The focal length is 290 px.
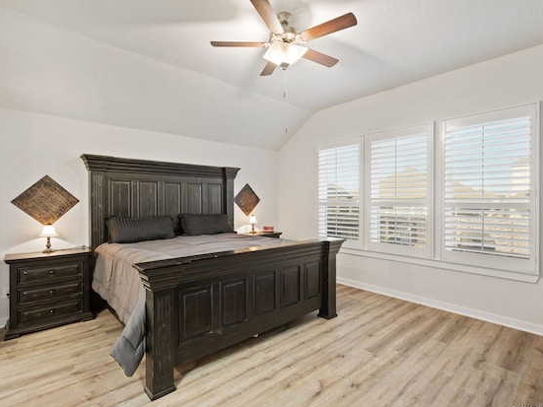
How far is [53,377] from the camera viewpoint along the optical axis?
7.45ft

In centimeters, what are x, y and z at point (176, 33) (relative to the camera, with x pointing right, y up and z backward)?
(-88, 159, -276)

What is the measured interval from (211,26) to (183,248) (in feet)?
6.98

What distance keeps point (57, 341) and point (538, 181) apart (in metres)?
4.95

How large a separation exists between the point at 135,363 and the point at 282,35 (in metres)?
2.65

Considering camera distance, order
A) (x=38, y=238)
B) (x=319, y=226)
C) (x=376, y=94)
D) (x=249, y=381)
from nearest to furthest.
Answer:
(x=249, y=381)
(x=38, y=238)
(x=376, y=94)
(x=319, y=226)

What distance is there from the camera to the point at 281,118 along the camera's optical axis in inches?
196

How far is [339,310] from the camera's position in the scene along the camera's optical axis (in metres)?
3.52

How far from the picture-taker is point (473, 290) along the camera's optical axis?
332 cm

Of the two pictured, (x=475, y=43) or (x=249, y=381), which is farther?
(x=475, y=43)

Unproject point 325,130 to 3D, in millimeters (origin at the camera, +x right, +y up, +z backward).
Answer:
(931, 1244, -4969)

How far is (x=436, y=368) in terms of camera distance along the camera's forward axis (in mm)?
2306

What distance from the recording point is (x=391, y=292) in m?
4.05

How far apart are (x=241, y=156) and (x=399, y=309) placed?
3.53m

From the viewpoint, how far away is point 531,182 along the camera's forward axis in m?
2.89

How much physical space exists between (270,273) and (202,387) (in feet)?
3.45

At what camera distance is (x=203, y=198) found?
4.75 m

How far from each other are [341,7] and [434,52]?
4.36ft

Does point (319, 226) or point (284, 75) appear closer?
point (284, 75)

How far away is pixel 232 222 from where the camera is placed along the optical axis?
505cm

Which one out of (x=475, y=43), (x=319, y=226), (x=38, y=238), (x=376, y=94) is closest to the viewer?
(x=475, y=43)

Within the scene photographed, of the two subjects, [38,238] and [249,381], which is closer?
[249,381]

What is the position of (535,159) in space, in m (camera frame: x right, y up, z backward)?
(2.67, 0.45, -2.87)
